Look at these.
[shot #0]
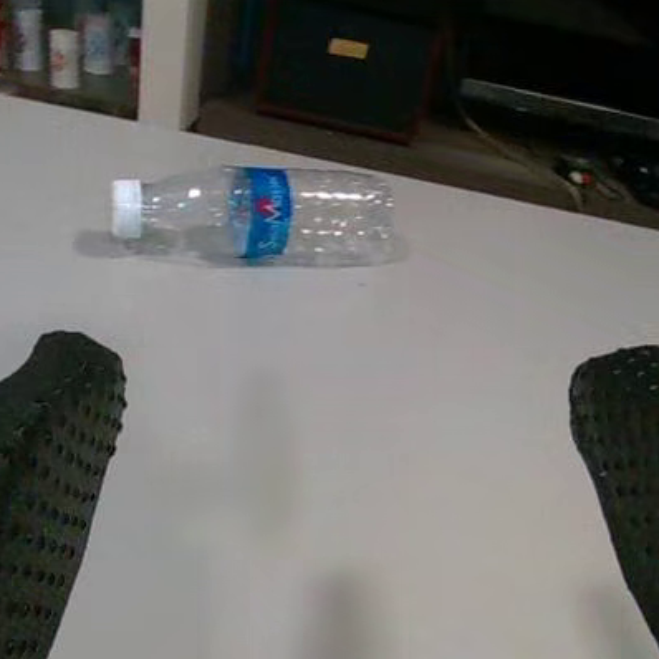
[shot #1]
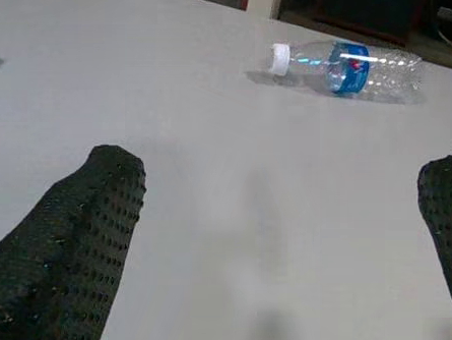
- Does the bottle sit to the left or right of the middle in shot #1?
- right
